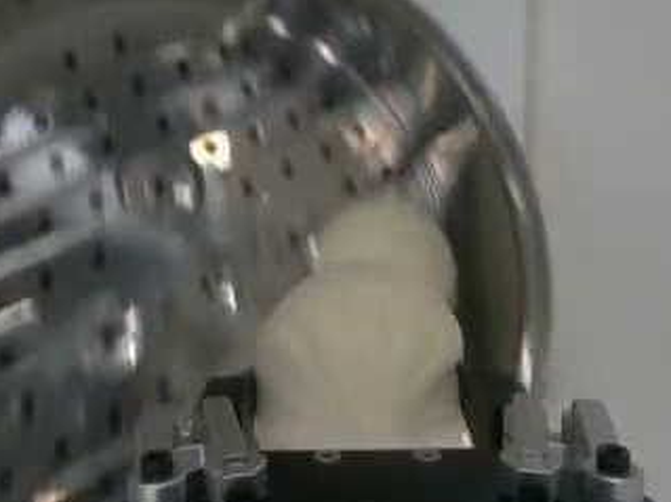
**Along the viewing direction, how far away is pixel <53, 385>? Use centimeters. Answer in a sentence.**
Pixel <53, 385> lies at roughly 30.4 centimeters from the camera.

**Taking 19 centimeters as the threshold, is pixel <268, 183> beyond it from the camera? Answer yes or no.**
yes

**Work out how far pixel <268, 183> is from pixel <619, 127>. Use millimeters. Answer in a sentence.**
Pixel <619, 127> lies at a distance from pixel <268, 183> of about 320 millimeters.

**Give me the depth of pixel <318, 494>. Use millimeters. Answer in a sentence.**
The distance between the lens and pixel <318, 494> is 153 millimeters.

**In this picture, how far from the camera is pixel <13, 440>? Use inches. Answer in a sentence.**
The camera is separated from pixel <13, 440> by 11.6 inches.

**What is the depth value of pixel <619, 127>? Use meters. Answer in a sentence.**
The estimated depth of pixel <619, 127> from the camera is 0.538 meters.

